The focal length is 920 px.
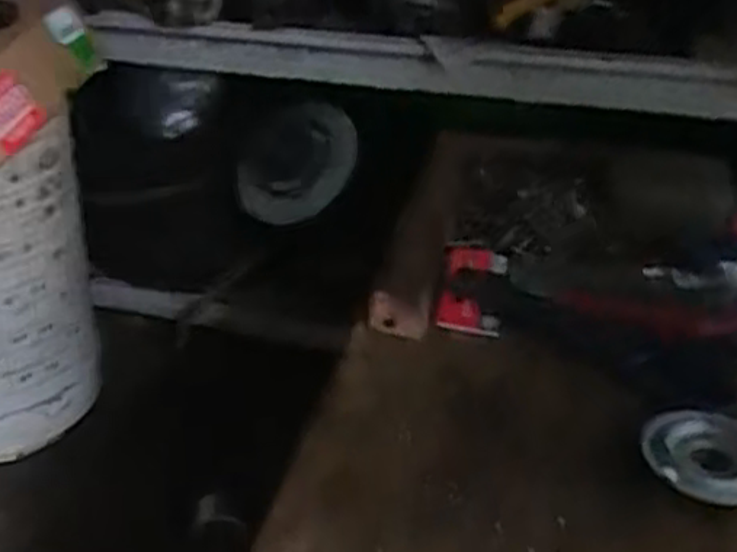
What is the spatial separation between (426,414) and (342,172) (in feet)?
1.544

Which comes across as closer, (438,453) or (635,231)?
(438,453)

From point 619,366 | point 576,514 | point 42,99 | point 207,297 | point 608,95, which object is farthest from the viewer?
point 207,297

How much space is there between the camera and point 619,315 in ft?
2.210

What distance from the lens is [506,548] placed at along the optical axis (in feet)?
1.623

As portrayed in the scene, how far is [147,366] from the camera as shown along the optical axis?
3.522ft

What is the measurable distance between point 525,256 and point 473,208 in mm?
71

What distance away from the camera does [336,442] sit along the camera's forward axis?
21.74 inches

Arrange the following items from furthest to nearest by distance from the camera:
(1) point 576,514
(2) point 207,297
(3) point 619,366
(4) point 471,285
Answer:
(2) point 207,297, (4) point 471,285, (3) point 619,366, (1) point 576,514

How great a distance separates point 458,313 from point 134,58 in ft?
1.621

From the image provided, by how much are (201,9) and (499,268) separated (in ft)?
1.377

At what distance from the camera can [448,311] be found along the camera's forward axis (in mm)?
676

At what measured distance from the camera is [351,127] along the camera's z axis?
39.95 inches

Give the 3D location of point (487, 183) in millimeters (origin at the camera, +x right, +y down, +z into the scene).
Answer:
(96, -75, 774)

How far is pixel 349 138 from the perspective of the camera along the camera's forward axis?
3.363ft

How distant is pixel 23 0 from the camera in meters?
0.854

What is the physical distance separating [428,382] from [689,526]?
0.607 feet

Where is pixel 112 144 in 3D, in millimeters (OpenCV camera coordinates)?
(-308, -159, 1094)

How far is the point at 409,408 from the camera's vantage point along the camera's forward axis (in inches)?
23.55

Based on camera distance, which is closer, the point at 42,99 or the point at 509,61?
the point at 42,99

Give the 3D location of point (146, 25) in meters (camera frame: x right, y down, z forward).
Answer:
(-0.226, -0.254, 0.930)

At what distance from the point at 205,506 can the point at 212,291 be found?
1.089 feet
